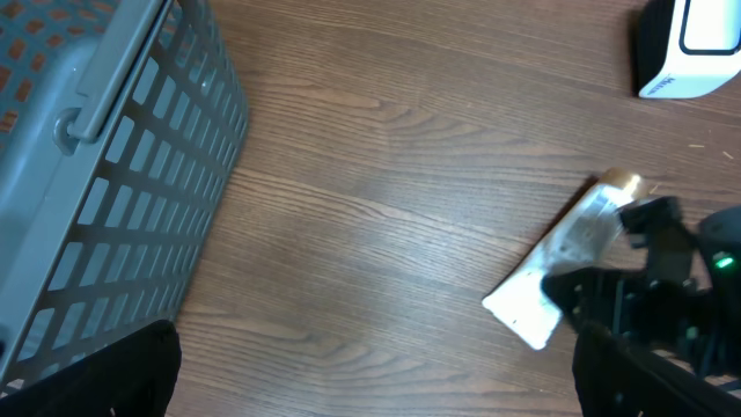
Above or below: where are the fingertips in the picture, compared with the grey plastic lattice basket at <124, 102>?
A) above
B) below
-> B
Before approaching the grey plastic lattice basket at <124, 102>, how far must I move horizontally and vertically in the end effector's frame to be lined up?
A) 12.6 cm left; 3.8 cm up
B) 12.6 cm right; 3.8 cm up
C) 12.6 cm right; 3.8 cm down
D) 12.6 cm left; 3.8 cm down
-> A
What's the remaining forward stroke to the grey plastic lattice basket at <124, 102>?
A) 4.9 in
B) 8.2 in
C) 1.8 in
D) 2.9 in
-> A
